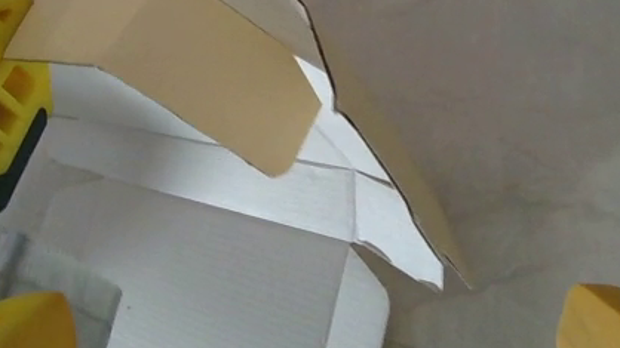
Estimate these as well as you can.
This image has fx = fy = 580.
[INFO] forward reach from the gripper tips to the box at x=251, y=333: 15 cm
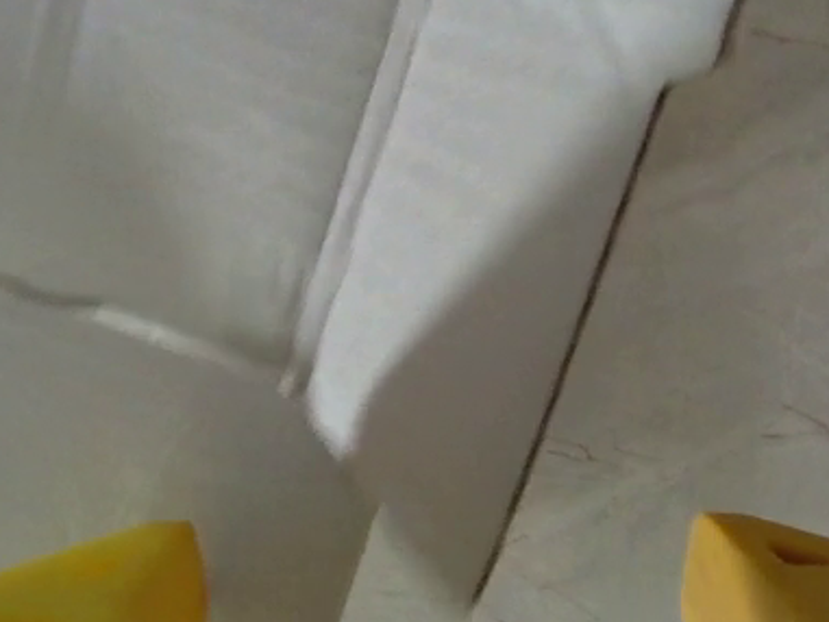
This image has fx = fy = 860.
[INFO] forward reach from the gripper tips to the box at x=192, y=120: 4 cm
